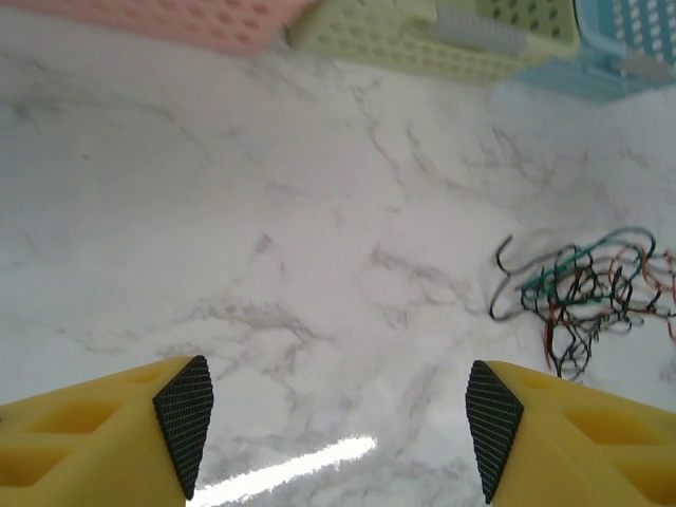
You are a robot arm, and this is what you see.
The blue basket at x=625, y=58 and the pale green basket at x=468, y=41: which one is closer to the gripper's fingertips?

pale green basket

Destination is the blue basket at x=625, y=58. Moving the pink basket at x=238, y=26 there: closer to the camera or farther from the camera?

farther

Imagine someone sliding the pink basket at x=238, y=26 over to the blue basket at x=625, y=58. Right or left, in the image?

right

